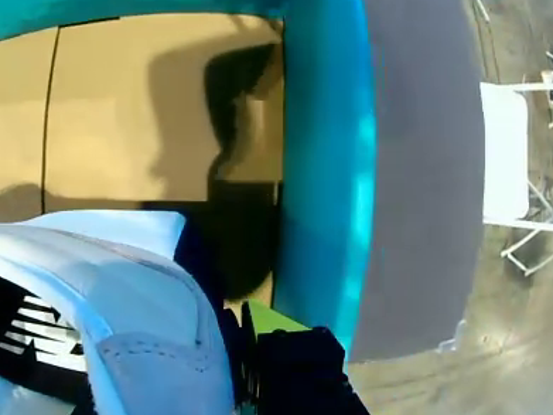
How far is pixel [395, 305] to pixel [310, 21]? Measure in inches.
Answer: Around 10.1 inches, point to point.
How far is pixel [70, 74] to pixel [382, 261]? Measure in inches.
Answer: Around 13.1 inches, point to point.
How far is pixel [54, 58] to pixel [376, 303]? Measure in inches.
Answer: Around 15.2 inches, point to point.
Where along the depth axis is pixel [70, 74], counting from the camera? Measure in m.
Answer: Looks like 0.200 metres.
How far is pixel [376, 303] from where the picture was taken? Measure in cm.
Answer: 26.8 centimetres from the camera.
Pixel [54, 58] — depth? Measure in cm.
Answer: Estimated at 19.4 centimetres.
